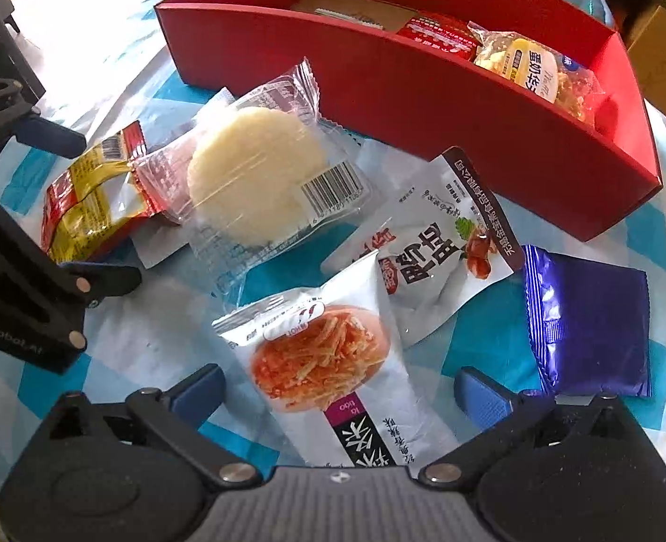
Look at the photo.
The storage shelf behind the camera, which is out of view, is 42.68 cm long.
Does the surface at (282, 360) lie beyond 0.06 m of the camera?
Answer: Yes
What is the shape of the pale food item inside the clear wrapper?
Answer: The pale food item is round and resembles a disc.
depth from camera for the surface at (567, 42)
[m]
Answer: 0.195
Determine whether the white packet picturing orange strips seen at (331, 364) is located at a distance greater than 0.071 m from the camera.
Answer: Yes
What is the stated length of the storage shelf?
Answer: The stated length of the storage shelf is 42.68 cm.
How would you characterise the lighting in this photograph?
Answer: The scene is brightly lit, with a particularly bright area towards the upper left.
i need the depth for the surface at (92, 123)
[m]
Answer: 0.196
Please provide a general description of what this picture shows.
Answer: The picture shows several wrapped packets and an open red box on a blue and white patterned cloth, with dark gripper parts visible at the left and bottom edges.
